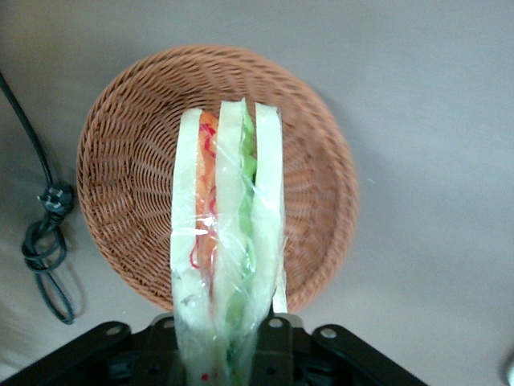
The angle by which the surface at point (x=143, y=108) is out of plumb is 30 deg.
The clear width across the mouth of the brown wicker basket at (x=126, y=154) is 26 cm.
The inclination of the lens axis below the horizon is 70 deg.
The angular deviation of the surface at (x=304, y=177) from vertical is 88 deg.
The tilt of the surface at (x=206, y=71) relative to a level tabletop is 59 deg.
